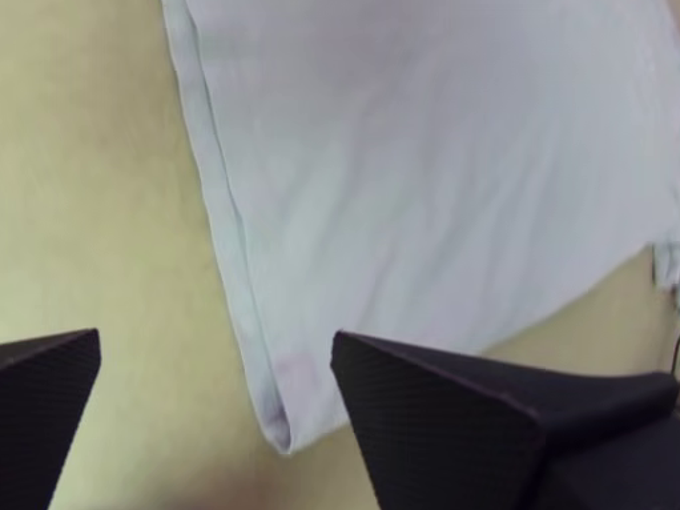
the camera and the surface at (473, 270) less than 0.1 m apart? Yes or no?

no

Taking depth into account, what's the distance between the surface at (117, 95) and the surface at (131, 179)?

approx. 0.040 m

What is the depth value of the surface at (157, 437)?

approx. 0.203 m

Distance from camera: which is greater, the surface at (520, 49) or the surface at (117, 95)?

the surface at (520, 49)

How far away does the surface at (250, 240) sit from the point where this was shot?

approx. 0.213 m

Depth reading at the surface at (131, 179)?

approx. 0.186 m

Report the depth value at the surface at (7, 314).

approx. 0.166 m

